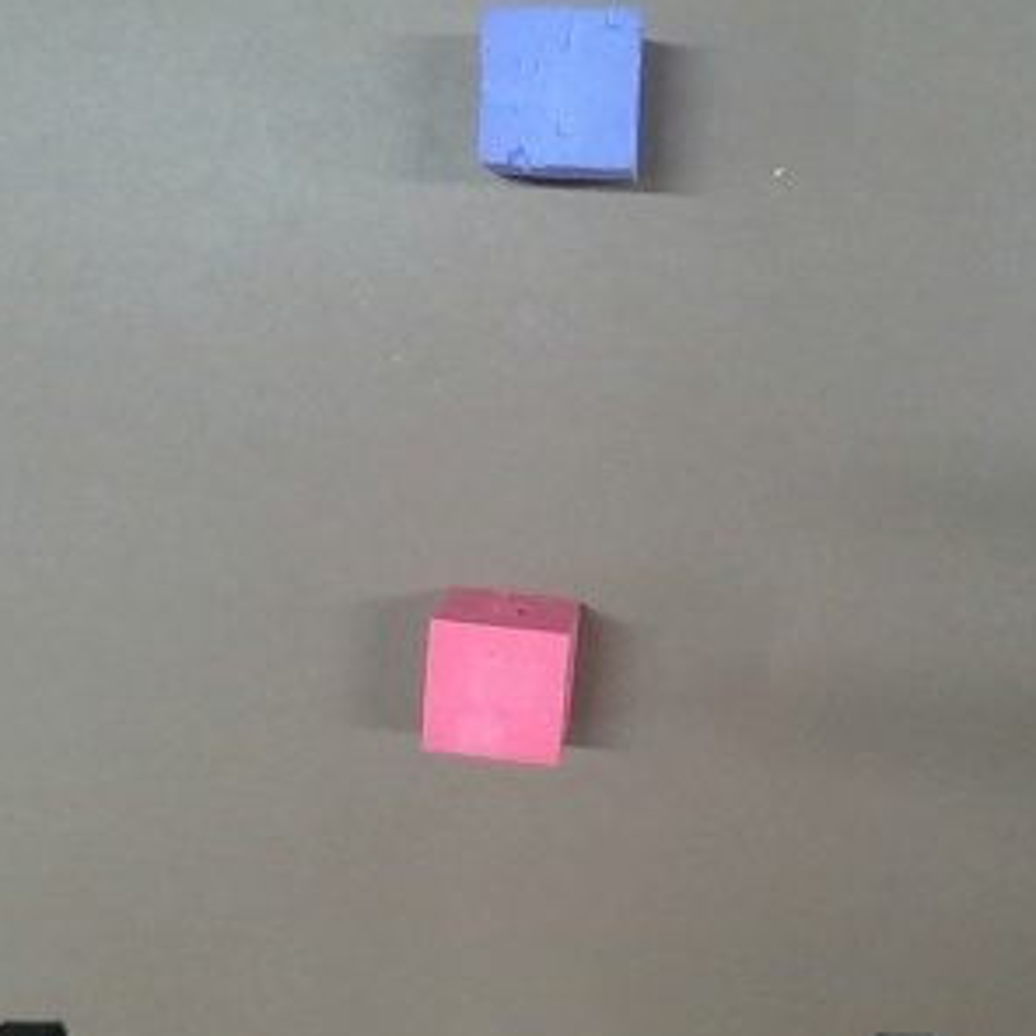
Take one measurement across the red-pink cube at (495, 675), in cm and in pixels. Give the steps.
Actual size ≈ 6.4 cm
Edge pixels: (423, 667), (573, 684)
Apparent size = √((573 - 423)² + (684 - 667)²) = 151 px
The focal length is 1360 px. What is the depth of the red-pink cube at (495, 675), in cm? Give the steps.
Depth = focal length × actual size / apparent size = 1360 × 6.4 / 151 = 57.6 cm
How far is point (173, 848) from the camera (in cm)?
66.3
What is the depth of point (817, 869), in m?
0.64
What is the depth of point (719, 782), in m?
0.64
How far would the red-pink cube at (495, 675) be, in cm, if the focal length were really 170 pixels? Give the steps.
Depth = focal length × actual size / apparent size = 170 × 6.4 / 151 = 7.2 cm
